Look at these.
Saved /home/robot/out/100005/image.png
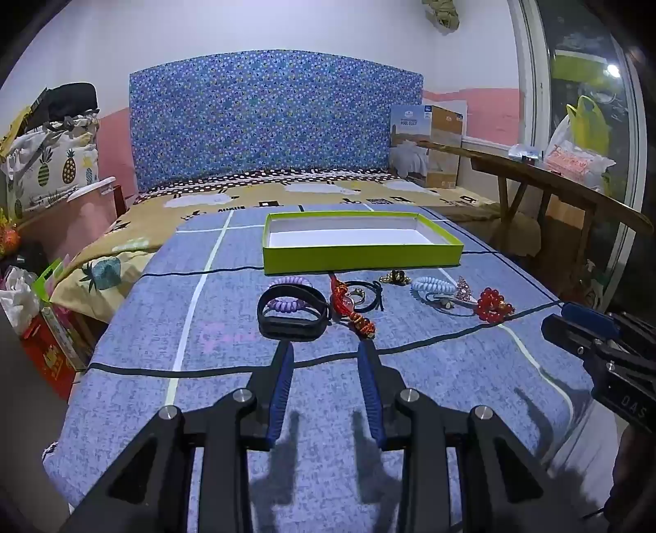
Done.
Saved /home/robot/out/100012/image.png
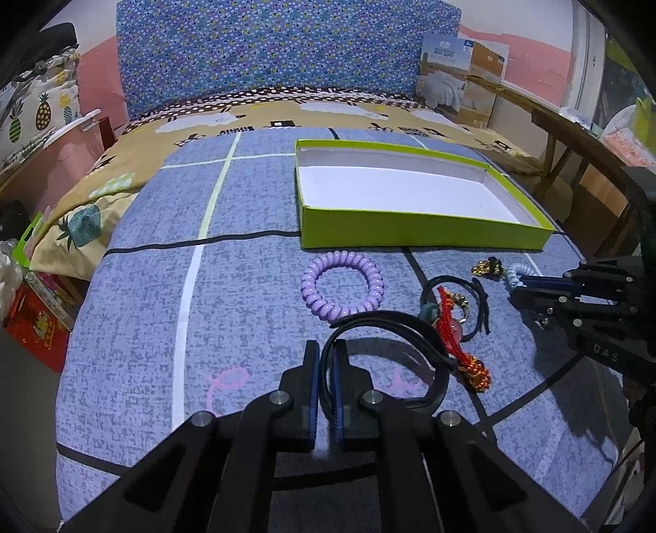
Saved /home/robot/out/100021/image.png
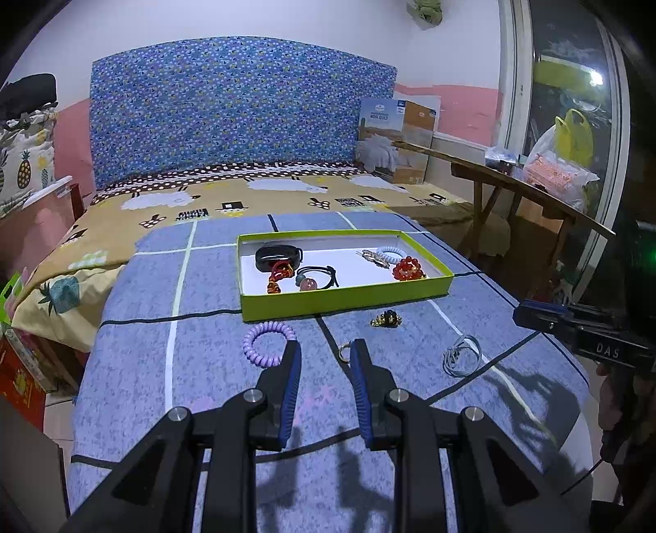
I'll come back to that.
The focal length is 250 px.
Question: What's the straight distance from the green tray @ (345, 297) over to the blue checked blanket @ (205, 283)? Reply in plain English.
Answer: The estimated distance from the blue checked blanket @ (205, 283) to the green tray @ (345, 297) is 179 mm.

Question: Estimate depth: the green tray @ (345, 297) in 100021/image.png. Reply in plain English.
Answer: In camera coordinates, the green tray @ (345, 297) in 100021/image.png has a depth of 274 mm.

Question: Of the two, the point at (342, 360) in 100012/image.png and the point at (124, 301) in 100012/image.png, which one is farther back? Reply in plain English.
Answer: As for the point at (342, 360) in 100012/image.png and the point at (124, 301) in 100012/image.png, the farther away is the point at (124, 301) in 100012/image.png.

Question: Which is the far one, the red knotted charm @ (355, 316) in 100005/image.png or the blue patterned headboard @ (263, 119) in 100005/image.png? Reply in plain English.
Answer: Looking at the red knotted charm @ (355, 316) in 100005/image.png and the blue patterned headboard @ (263, 119) in 100005/image.png, the one further back is the blue patterned headboard.

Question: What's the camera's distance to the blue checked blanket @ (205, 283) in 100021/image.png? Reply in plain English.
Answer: The blue checked blanket @ (205, 283) in 100021/image.png is at a depth of 301 mm.

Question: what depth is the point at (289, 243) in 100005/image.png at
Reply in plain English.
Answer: As far as I can tell, the point at (289, 243) in 100005/image.png is 380 mm from the camera.

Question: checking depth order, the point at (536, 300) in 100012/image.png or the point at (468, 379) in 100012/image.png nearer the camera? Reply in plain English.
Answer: Of the point at (536, 300) in 100012/image.png and the point at (468, 379) in 100012/image.png, the one in front from the camera's view is the point at (468, 379) in 100012/image.png.

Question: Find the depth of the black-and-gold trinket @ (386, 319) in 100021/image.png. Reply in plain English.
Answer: From where the picture was taken, the black-and-gold trinket @ (386, 319) in 100021/image.png is about 271 mm away.

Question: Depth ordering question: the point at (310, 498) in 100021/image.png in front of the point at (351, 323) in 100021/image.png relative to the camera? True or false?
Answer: True

